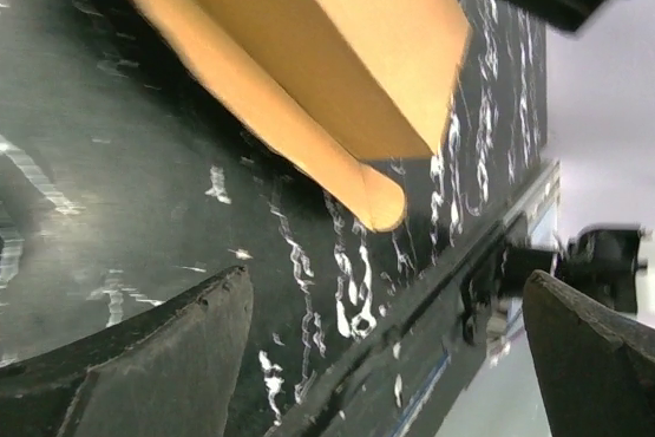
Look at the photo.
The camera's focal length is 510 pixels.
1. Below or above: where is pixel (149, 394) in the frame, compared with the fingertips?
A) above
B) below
B
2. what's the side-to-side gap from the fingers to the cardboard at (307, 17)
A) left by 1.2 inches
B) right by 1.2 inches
A
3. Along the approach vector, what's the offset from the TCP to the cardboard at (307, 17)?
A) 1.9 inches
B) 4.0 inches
B
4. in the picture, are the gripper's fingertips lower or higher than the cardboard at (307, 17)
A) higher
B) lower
B
